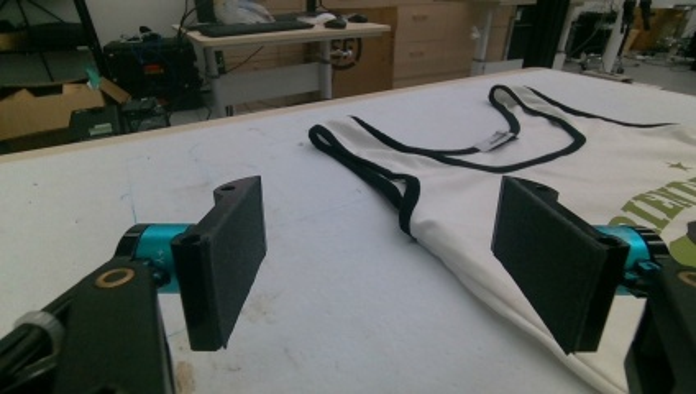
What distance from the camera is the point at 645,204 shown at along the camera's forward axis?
239mm

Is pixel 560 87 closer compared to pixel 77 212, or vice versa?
pixel 77 212

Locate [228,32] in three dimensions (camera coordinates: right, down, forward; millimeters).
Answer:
(-491, -681, 1461)

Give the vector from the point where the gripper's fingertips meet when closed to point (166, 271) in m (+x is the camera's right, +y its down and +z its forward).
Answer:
(-0.049, 0.014, -0.035)

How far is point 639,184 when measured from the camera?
26.8cm

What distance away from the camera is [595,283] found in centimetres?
7.0

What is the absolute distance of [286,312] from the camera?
166 millimetres

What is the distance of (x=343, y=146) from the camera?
31.2cm

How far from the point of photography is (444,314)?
0.164 m

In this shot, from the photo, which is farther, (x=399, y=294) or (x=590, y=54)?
(x=590, y=54)

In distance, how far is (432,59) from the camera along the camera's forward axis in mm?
2409

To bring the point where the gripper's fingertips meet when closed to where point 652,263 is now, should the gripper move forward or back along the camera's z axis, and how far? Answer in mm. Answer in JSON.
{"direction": "back", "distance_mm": 41}

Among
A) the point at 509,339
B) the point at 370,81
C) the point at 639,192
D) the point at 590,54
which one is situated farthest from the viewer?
the point at 590,54

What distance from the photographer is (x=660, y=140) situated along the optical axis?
0.345m

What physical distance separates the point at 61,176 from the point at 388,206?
0.259m

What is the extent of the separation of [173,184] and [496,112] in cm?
35.6

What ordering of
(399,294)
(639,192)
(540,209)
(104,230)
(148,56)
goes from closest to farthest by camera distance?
(540,209)
(399,294)
(104,230)
(639,192)
(148,56)

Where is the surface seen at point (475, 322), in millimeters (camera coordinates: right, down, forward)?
(58, 57, 161)

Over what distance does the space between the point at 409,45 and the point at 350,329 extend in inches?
95.10

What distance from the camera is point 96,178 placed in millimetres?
279

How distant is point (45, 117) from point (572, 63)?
3662mm

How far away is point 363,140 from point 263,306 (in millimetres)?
205

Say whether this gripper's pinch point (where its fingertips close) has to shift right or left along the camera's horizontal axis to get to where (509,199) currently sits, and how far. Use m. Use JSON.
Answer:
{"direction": "right", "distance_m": 0.037}

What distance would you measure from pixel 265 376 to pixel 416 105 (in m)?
0.373

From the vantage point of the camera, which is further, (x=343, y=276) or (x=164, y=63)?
(x=164, y=63)

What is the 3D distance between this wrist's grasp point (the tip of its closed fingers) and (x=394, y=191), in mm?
136

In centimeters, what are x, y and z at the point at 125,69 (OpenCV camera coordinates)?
(-117.8, -67.4, 187.1)
